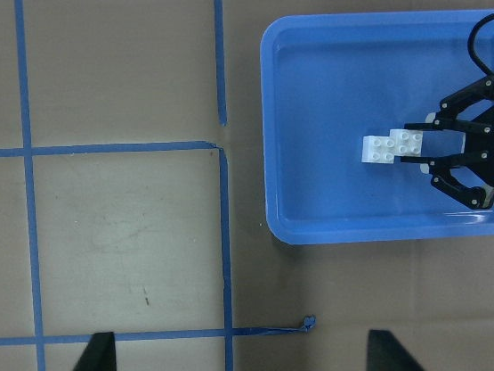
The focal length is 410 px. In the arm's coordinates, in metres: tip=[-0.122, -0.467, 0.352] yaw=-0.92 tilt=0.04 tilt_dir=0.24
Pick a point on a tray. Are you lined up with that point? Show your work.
Tray: pixel (281, 150)
Going straight down, the gripper lands at: (216, 213)
Error right in the picture ≈ 0.082 m
Error up in the picture ≈ 0.080 m
Picture right, in the arm's axes = (cos(yaw), sin(yaw)) = (cos(-0.92), sin(-0.92)) = (0.606, -0.796)
Picture up, in the arm's axes = (-sin(yaw), cos(yaw)) = (0.796, 0.606)
Move = error right * picture right + error up * picture up = 0.082 * (0.606, -0.796) + 0.080 * (0.796, 0.606) = (0.113, -0.017) m
Goal = tip + move = (-0.122, -0.467) + (0.113, -0.017) = (-0.009, -0.484) m
Distance to move = sqrt(0.113^2 + (-0.017)^2) = 0.114 m
Lined up (within 0.02 m)? 0.114 >= 0.02, so no
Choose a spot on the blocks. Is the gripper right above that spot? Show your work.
Blocks: pixel (392, 146)
Going straight down, the gripper lands at: (216, 213)
Error right in the picture ≈ 0.211 m
Error up in the picture ≈ 0.082 m
Picture right, in the arm's axes = (cos(yaw), sin(yaw)) = (cos(-0.92), sin(-0.92)) = (0.606, -0.796)
Picture up, in the arm's axes = (-sin(yaw), cos(yaw)) = (0.796, 0.606)
Move = error right * picture right + error up * picture up = 0.211 * (0.606, -0.796) + 0.082 * (0.796, 0.606) = (0.193, -0.118) m
Goal = tip + move = (-0.122, -0.467) + (0.193, -0.118) = (0.071, -0.585) m
Distance to move = sqrt(0.193^2 + (-0.118)^2) = 0.226 m
Lined up (within 0.02 m)? 0.226 >= 0.02, so no
